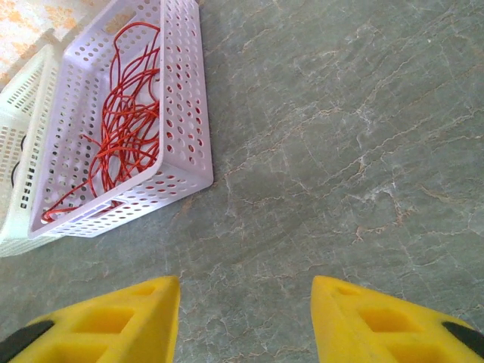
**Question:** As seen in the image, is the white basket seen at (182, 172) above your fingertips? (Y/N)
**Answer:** Y.

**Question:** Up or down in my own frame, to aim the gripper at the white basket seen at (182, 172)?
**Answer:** Down.

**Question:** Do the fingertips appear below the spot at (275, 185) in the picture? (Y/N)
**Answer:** Y.

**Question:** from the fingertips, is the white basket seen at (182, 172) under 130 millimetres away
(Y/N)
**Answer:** N.

